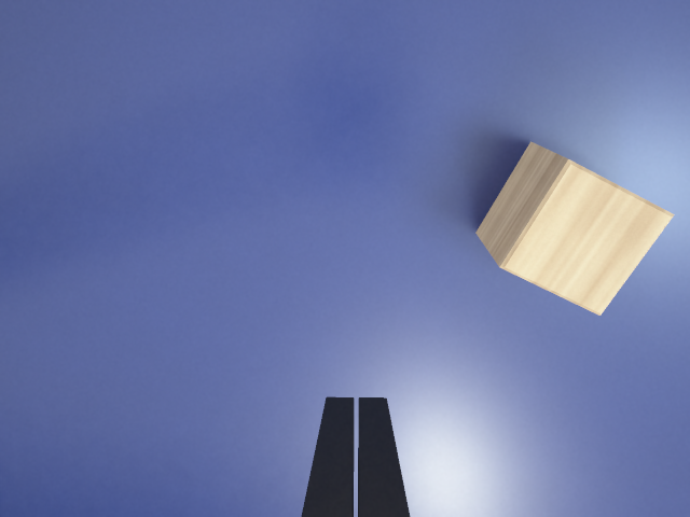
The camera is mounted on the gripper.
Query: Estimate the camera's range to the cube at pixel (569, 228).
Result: 20.3 centimetres
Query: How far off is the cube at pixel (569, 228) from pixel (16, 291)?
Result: 26.1 centimetres
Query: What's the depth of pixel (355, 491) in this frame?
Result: 31.0 centimetres
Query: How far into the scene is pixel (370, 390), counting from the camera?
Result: 28.5 centimetres
